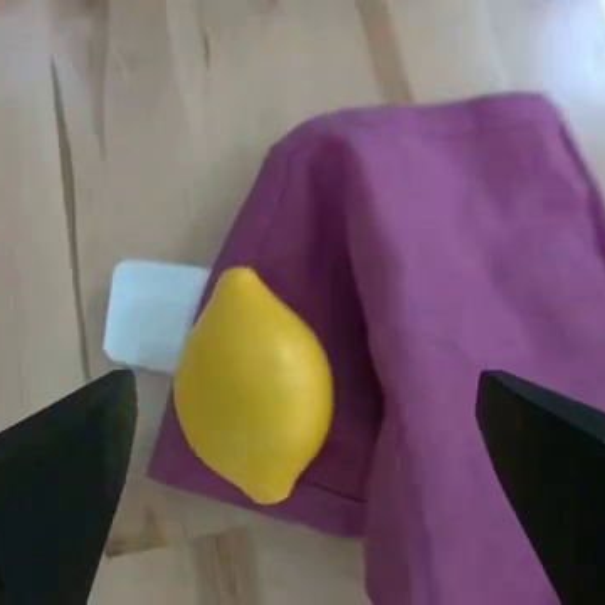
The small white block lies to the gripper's left.
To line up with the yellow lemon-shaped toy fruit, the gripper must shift left.
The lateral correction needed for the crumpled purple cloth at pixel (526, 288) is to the right.
